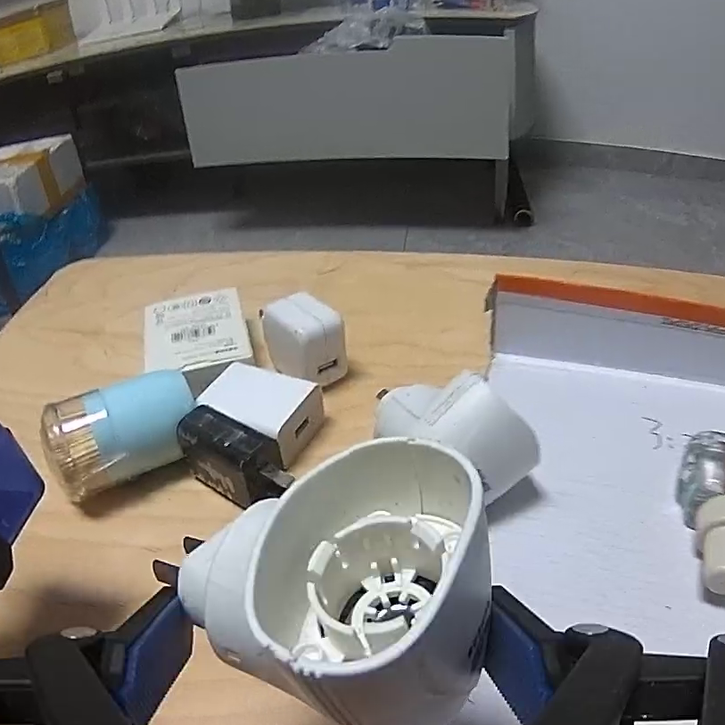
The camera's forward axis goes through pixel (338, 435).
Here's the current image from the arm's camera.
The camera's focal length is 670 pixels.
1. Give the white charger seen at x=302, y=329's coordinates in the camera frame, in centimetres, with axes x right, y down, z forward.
(-1.4, -5.7, 32.6)
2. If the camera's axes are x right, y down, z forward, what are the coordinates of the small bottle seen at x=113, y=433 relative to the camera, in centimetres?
(-9.7, -0.5, 28.6)
